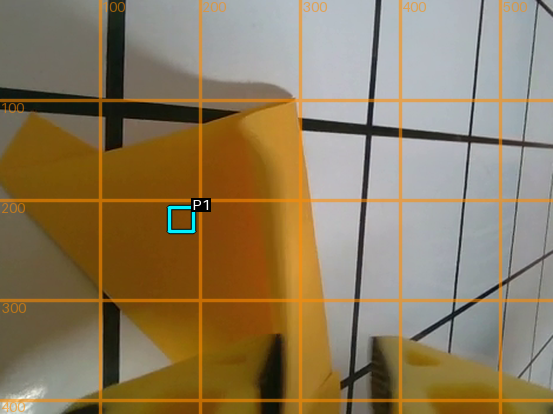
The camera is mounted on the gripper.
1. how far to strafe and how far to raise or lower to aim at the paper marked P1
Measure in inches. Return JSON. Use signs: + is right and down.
{"right_in": -1.3, "down_in": -0.8}
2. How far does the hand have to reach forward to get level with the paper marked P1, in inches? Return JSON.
{"estimate_in": 0.8}
